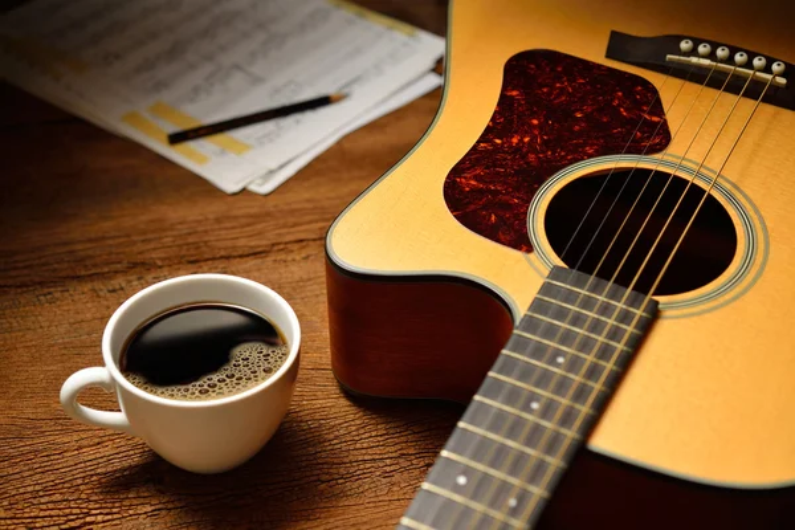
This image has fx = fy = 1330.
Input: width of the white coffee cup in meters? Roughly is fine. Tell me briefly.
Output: Somewhere near 0.09m.
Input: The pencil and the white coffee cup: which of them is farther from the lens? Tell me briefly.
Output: Probably the pencil.
